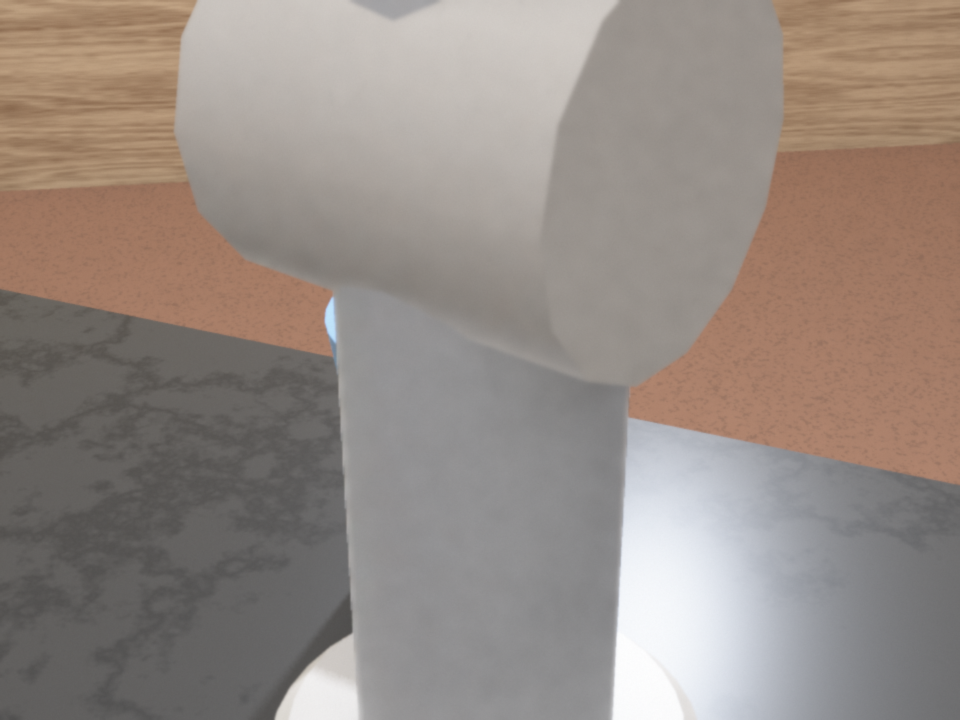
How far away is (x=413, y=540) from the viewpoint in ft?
0.795

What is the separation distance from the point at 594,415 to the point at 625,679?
88 mm

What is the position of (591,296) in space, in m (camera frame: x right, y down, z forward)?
(0.016, -0.009, 0.202)

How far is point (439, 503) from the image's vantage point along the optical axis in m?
0.236

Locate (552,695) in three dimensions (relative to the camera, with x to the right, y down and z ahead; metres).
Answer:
(0.013, 0.062, 0.258)

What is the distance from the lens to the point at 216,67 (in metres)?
0.220

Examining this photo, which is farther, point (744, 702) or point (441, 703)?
point (744, 702)

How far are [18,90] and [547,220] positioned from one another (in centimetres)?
308.8

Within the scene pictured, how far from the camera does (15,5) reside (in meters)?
2.967

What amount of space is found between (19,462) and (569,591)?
256 millimetres

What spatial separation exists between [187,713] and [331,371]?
0.179 metres

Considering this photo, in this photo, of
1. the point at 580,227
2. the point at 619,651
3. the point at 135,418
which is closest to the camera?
the point at 580,227

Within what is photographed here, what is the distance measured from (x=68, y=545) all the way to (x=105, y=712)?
0.076 meters

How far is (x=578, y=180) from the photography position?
19.0 cm

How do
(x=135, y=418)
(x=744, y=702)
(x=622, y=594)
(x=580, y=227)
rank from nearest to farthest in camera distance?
(x=580, y=227) → (x=744, y=702) → (x=622, y=594) → (x=135, y=418)

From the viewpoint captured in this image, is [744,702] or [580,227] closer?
[580,227]

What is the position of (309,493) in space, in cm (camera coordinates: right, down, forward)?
(-5.2, 4.1, 43.0)

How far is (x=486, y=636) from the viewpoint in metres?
0.248

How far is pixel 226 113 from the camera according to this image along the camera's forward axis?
22.0 centimetres

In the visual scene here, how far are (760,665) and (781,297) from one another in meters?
2.328

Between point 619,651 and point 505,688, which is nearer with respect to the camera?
point 505,688

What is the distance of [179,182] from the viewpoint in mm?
3190

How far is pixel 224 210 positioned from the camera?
0.761 feet
